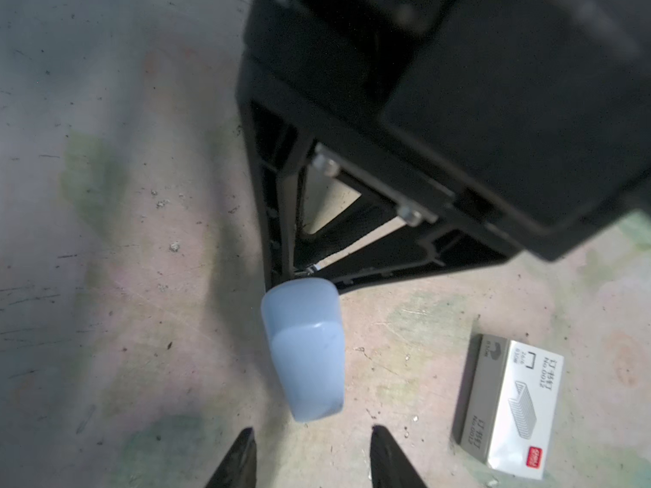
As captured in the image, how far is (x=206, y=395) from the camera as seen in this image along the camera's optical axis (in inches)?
4.83

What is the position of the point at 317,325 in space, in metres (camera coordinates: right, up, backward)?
(-0.003, -0.024, -0.089)

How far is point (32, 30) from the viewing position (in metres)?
0.13

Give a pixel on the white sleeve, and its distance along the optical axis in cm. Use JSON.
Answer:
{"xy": [509, 406], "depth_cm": 13.0}

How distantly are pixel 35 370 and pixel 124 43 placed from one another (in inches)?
5.60

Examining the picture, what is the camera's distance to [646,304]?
0.17 meters

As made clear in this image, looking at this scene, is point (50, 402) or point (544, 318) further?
point (544, 318)

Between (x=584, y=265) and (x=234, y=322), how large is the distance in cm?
19.1

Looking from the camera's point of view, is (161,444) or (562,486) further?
(562,486)

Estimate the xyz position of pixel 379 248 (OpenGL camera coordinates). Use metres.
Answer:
(0.016, -0.002, -0.086)

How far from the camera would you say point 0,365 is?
11.1cm

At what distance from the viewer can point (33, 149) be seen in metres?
0.13

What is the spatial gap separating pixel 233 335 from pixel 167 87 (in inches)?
4.45

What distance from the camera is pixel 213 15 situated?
0.15 meters

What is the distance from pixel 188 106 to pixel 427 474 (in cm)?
20.2

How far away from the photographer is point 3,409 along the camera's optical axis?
10.9 centimetres

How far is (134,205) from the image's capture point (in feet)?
0.42

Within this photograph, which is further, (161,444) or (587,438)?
(587,438)
